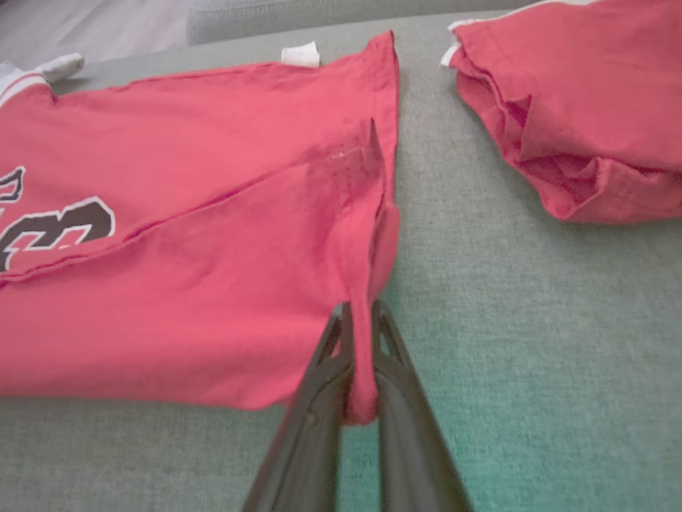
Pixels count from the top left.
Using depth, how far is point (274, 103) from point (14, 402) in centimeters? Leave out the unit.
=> 20.5
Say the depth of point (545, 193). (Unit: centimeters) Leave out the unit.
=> 14.7
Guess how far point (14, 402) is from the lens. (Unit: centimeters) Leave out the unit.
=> 14.6
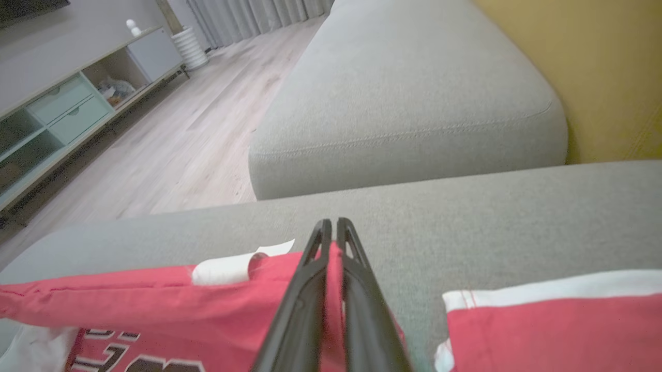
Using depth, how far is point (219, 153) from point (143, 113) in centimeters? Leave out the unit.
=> 155.0
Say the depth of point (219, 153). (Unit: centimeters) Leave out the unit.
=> 126.7
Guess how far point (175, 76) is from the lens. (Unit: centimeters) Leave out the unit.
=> 278.1
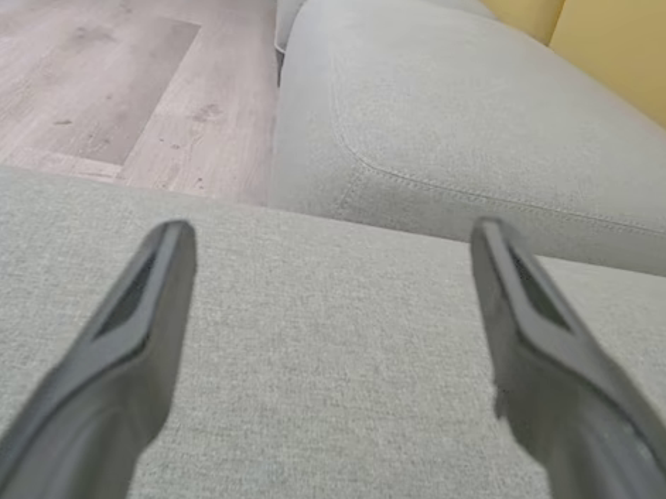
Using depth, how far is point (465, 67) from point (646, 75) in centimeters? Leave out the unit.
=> 45.8
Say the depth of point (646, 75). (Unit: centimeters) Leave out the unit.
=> 121.4
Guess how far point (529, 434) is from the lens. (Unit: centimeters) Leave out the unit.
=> 8.6
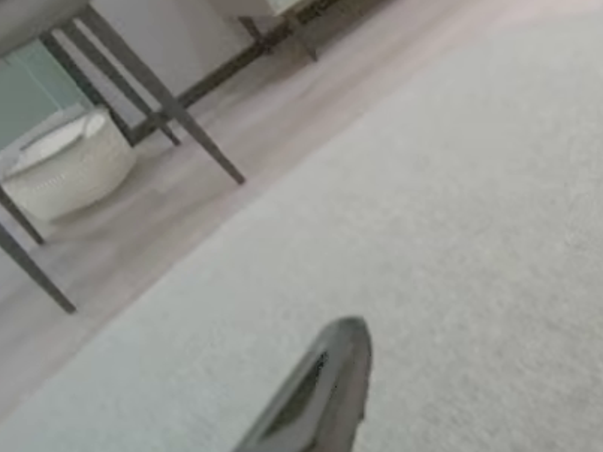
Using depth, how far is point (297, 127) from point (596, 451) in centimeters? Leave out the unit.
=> 155.5
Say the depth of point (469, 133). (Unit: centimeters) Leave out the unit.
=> 37.3
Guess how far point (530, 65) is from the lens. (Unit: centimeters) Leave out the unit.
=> 41.2
